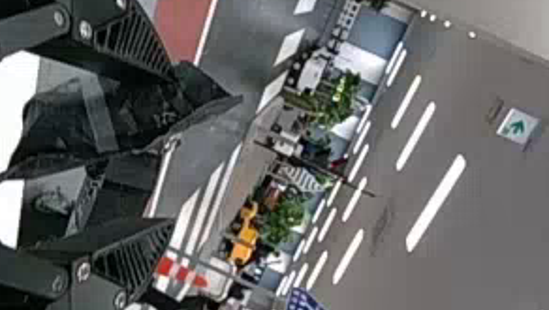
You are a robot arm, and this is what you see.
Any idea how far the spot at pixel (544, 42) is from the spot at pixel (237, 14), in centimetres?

The distance is about 233.2 cm.

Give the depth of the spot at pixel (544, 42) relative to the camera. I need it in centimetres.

186.6 cm, roughly.

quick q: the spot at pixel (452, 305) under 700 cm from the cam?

Yes

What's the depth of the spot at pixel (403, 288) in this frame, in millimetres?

The spot at pixel (403, 288) sits about 4162 mm away.

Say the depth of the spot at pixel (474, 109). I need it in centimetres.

The depth is 411.6 cm.

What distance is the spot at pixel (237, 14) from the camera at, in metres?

Depth: 3.423 m.

